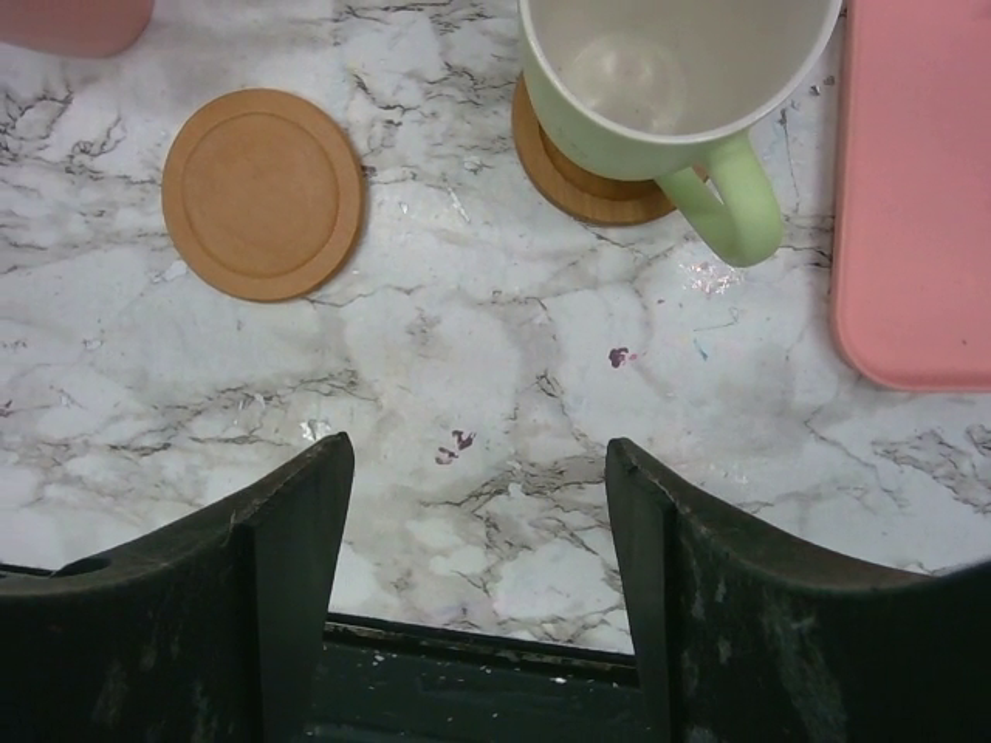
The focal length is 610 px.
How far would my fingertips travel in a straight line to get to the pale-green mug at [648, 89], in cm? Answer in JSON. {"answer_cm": 19}
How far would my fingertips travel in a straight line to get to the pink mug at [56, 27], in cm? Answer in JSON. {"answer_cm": 23}
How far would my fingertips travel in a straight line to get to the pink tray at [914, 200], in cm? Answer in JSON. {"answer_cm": 23}
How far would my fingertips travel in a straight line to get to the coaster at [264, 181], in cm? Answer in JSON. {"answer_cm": 18}
